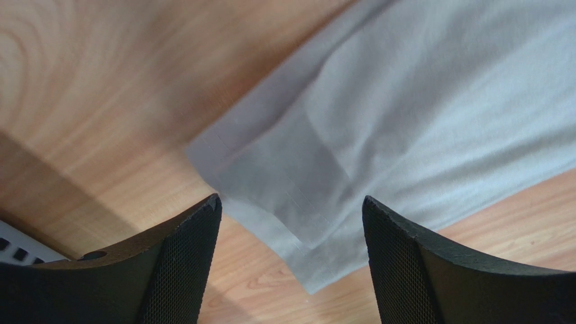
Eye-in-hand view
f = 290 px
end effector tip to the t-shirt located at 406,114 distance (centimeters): 7
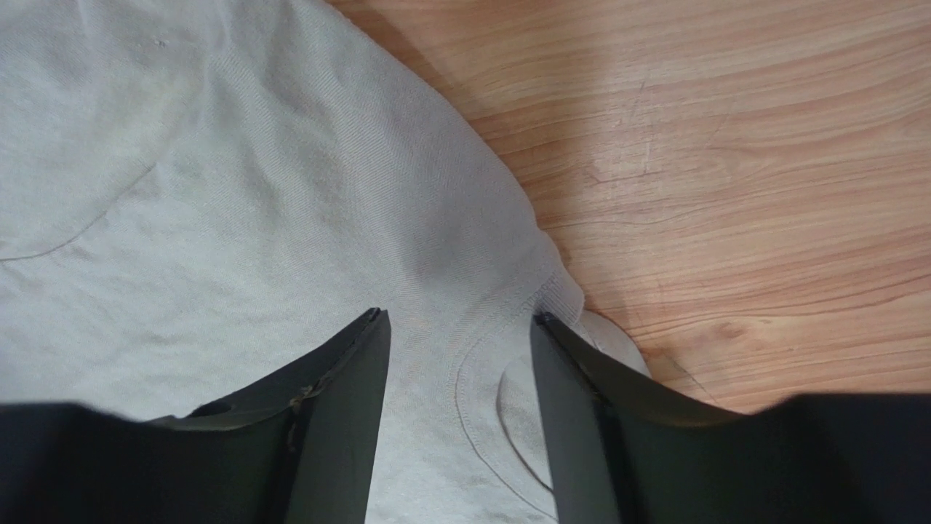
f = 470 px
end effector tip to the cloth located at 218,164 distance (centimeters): 10
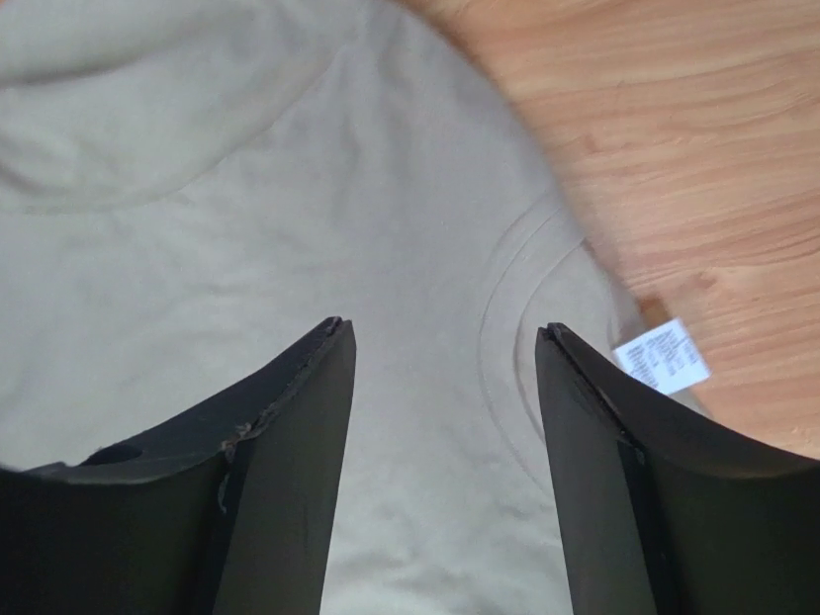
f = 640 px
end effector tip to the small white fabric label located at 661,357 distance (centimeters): 19
